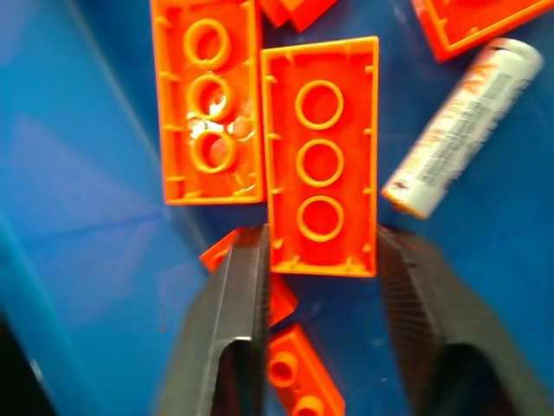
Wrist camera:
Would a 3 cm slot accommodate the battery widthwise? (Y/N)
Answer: Y.
